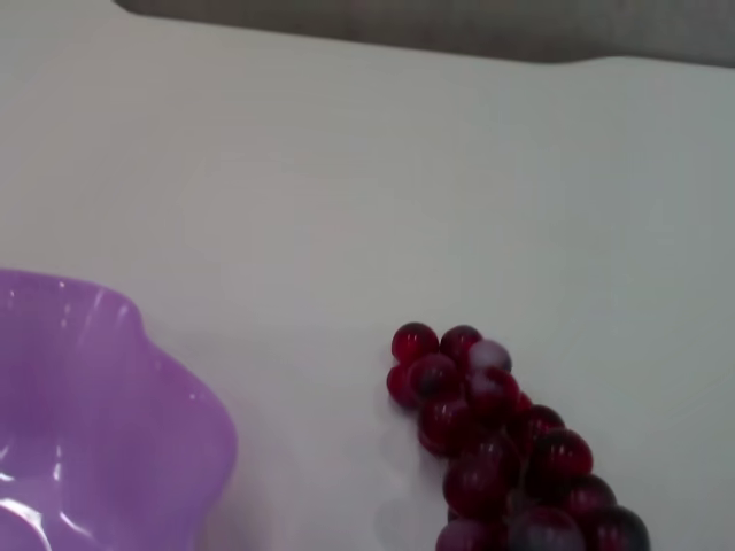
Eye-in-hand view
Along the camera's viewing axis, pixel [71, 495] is 242 mm out.
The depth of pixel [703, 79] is 453 mm.
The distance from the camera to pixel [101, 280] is 339 mm.
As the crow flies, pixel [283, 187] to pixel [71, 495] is 206 mm.
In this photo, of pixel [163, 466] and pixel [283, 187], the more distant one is pixel [283, 187].
